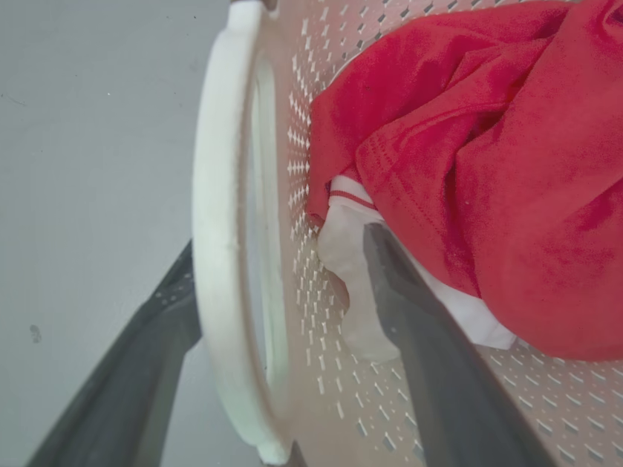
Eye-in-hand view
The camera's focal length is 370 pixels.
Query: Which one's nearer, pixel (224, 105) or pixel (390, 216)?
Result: pixel (224, 105)
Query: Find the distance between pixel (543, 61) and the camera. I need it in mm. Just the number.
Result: 164
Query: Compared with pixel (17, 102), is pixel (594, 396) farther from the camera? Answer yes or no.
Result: No
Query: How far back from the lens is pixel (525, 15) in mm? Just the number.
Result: 186
